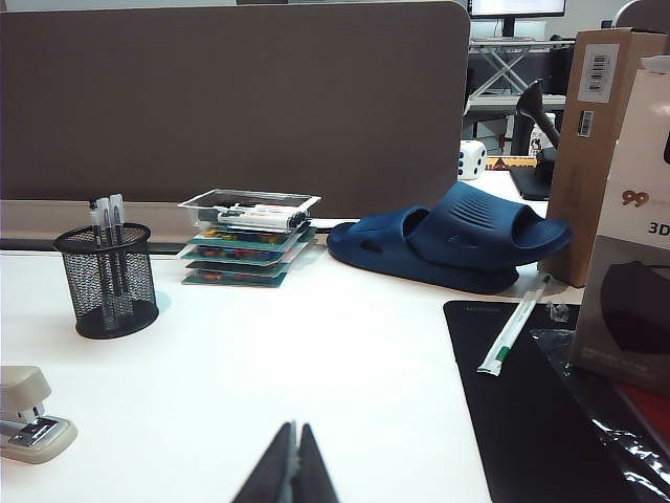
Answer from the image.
lateral and vertical gripper move to the stapler at [36, 437]	217 mm left; 216 mm down
axial distance tip to the stapler at [36, 437]	158 mm
